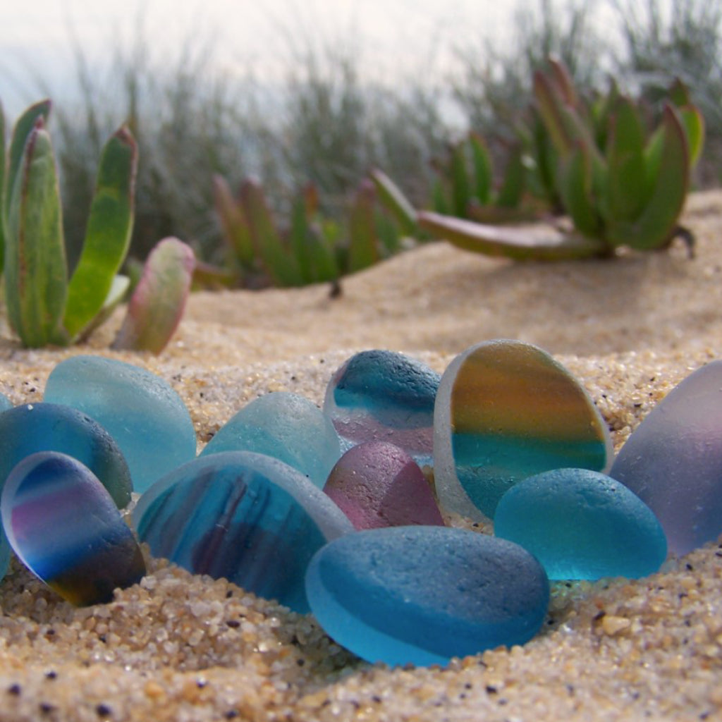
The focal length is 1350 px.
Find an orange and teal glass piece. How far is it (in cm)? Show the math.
Location: (509, 424)
Edge pixels: (433, 462), (582, 388)
Span in pixels = sqrt((582 - 433)**2 + (462 - 388)**2) = 166 px
Physical span ~ 2.0 cm
Depth = focal length * physical span / span in pixels = 1350 * 2.0 / 166 = 16.3 cm
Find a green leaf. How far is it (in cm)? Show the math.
Location: (35, 245)
Edge pixels: (35, 347), (37, 119)
Span in pixels = sqrt((37 - 35)**2 + (347 - 119)**2) = 228 px
Physical span ~ 3.8 cm
Depth = focal length * physical span / span in pixels = 1350 * 3.8 / 228 = 22.5 cm
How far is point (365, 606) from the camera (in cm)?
13.1
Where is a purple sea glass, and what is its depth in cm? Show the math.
Location: (381, 487)
Edge pixels: (333, 467), (441, 513)
Span in pixels = sqrt((441 - 333)**2 + (513 - 467)**2) = 117 px
Physical span ~ 1.3 cm
Depth = focal length * physical span / span in pixels = 1350 * 1.3 / 117 = 15.0 cm
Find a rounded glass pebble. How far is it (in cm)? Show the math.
Location: (425, 594)
Edge pixels: (306, 591), (546, 596)
Span in pixels = sqrt((546 - 306)**2 + (596 - 591)**2) = 240 px
Physical span ~ 2.4 cm
Depth = focal length * physical span / span in pixels = 1350 * 2.4 / 240 = 13.5 cm
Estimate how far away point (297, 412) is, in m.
0.162
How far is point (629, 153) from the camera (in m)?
0.310
